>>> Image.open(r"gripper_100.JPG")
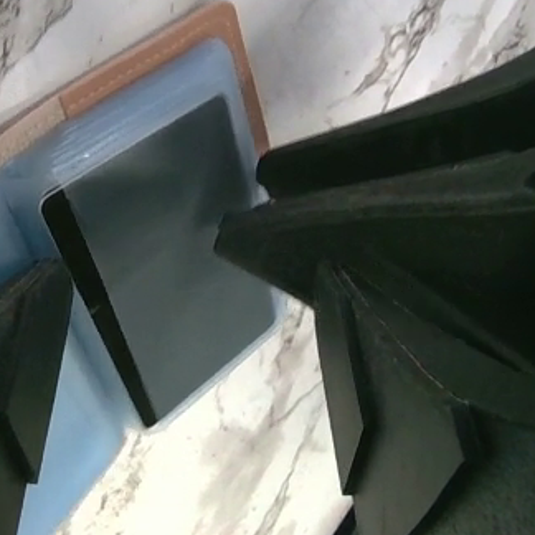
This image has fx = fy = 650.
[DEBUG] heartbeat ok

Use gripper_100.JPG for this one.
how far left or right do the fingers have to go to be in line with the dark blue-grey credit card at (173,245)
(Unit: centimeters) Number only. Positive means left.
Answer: 0.5
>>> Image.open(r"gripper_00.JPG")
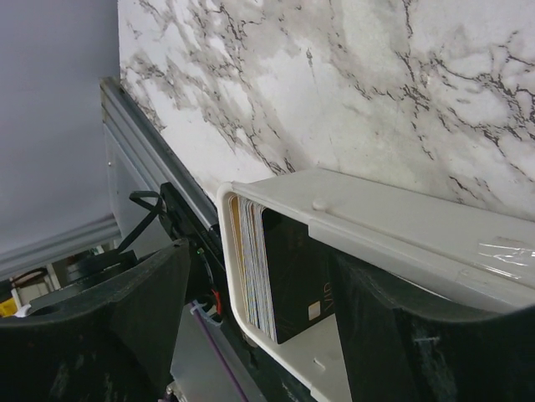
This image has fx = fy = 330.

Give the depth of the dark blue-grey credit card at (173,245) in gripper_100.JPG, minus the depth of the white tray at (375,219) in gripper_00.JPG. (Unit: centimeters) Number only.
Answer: 4.7
